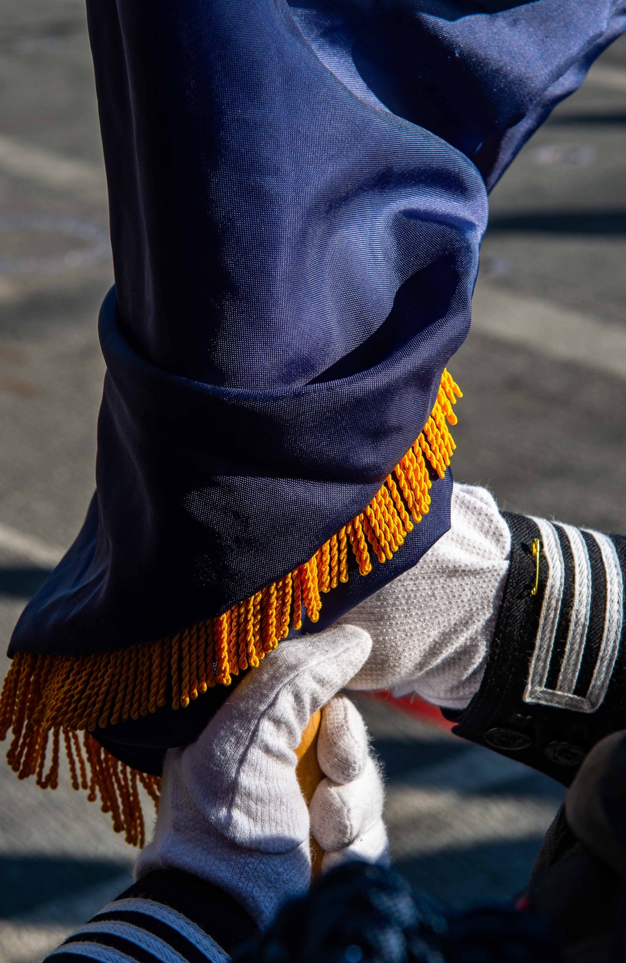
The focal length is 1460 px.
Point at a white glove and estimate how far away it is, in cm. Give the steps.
Pixel: (259, 779)
Edges: (216, 883), (360, 629)
Span in the image = √((360 − 216)² + (883 − 629)²) = 292 px
Actual span ≈ 12.5 cm
Distance = focal length × actual span / span in the image = 1460 × 12.5 / 292 = 62.5 cm
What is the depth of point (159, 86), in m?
0.548
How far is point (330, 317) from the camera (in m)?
0.580
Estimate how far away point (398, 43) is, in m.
0.612
